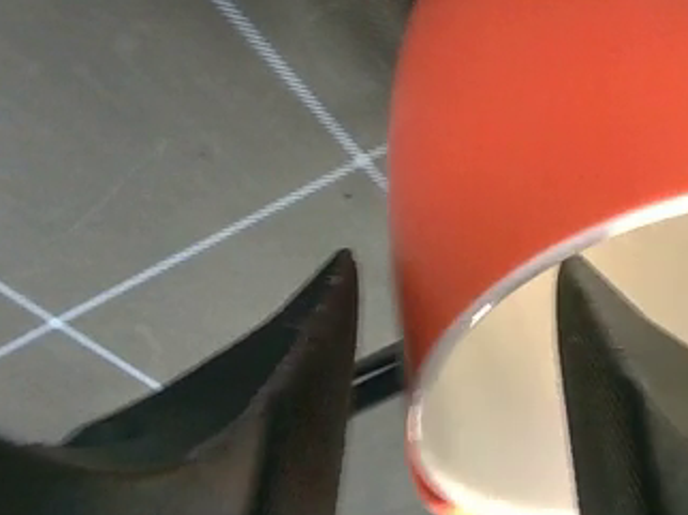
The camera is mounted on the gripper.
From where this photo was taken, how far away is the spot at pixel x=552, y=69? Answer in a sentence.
Looking through the camera, the spot at pixel x=552, y=69 is about 11.6 centimeters away.
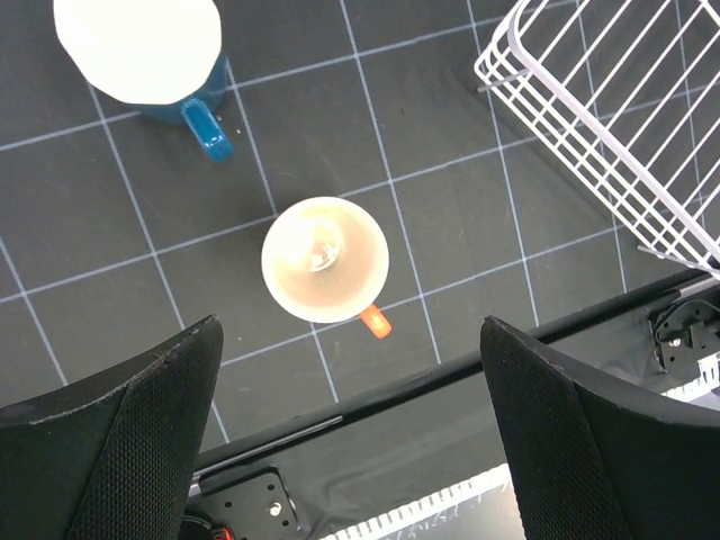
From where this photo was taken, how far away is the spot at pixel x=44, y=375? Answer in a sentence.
Looking through the camera, the spot at pixel x=44, y=375 is about 35.9 centimeters away.
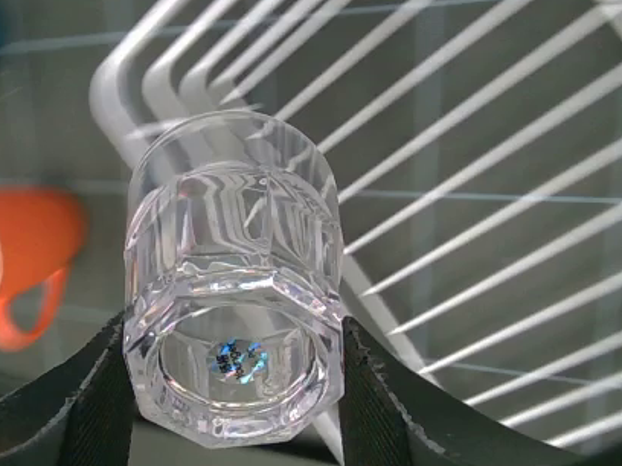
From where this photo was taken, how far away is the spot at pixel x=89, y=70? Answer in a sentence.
Looking through the camera, the spot at pixel x=89, y=70 is about 43.7 centimeters away.
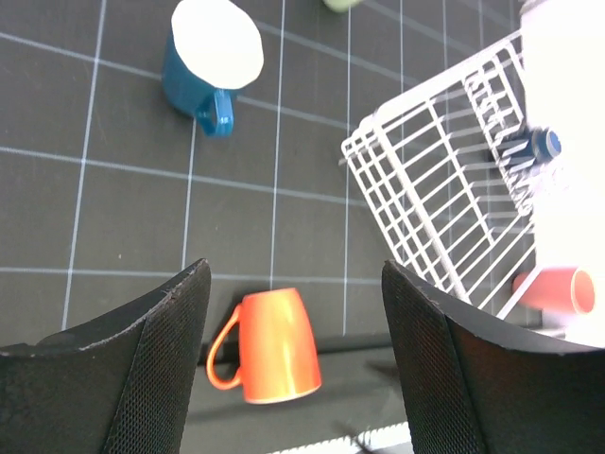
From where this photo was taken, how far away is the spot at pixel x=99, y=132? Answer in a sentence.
Looking through the camera, the spot at pixel x=99, y=132 is about 37.4 centimeters away.
